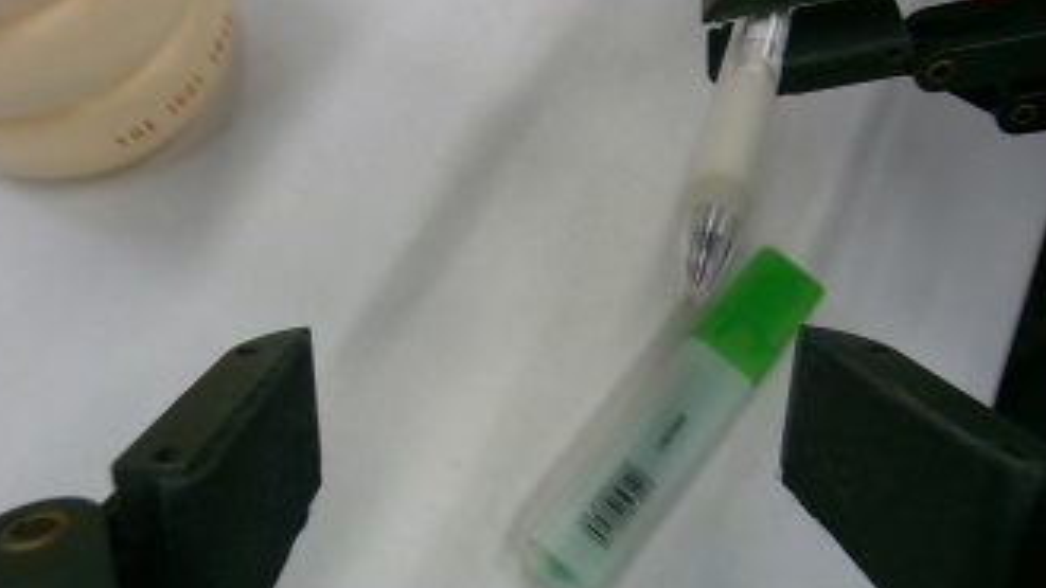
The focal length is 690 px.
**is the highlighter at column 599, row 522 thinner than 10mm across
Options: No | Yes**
No

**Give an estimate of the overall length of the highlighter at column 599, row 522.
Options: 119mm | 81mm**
119mm

